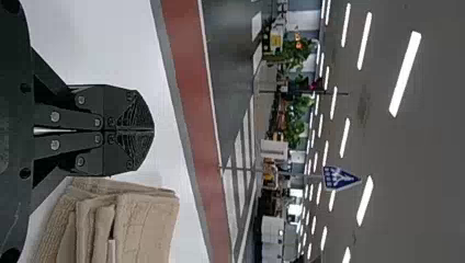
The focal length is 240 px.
the blue sign at (339, 178) distance to camera	3.23 meters
the surface at (381, 90) observed depth	4.53 meters
the surface at (353, 200) observed depth	5.92 meters
further back: the surface at (385, 44) or the surface at (406, 32)	the surface at (385, 44)
the surface at (414, 86) observed depth	3.26 meters
range to the surface at (354, 47)	6.49 meters
viewer distance to the surface at (201, 78)	2.84 meters
measured distance the surface at (414, 86) to the blue sign at (339, 178)	1.66 meters
